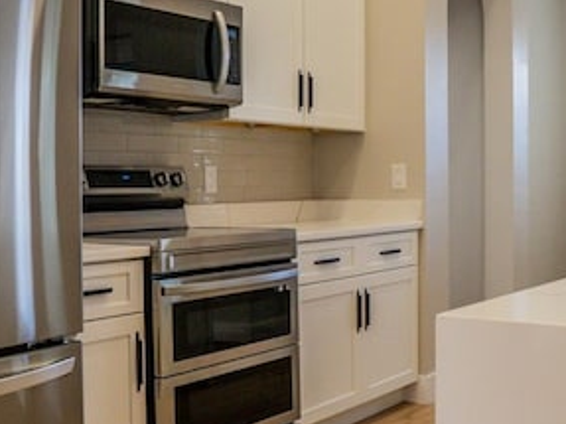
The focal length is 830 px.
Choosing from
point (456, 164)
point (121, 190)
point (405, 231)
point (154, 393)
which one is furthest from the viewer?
point (456, 164)

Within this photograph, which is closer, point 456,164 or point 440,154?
point 440,154

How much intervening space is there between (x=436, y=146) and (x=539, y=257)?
356cm

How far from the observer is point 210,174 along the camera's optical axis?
11.8ft

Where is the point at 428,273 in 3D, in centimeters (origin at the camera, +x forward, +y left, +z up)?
(391, -69, -29)

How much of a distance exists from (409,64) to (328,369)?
1491mm

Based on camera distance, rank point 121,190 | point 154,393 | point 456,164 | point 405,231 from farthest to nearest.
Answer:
point 456,164 → point 405,231 → point 121,190 → point 154,393

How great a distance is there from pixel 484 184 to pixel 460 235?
35cm

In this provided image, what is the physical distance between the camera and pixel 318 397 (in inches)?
130

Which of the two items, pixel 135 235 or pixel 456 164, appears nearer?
pixel 135 235

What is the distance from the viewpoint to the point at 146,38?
2.84m

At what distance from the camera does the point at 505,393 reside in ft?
3.17

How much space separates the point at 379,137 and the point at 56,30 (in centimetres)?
217

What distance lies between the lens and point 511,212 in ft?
15.6

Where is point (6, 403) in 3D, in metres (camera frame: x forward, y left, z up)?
(1.90, 0.61, -0.42)

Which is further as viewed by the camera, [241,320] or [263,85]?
[263,85]

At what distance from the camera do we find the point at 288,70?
3593 millimetres

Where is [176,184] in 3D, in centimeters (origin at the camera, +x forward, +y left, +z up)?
(337, 42, 11)

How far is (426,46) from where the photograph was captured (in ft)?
12.7

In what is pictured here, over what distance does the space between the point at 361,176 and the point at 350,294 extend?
80 cm

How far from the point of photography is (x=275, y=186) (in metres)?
3.94

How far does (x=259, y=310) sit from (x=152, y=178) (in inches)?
28.3

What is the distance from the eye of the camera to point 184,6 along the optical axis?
2979mm
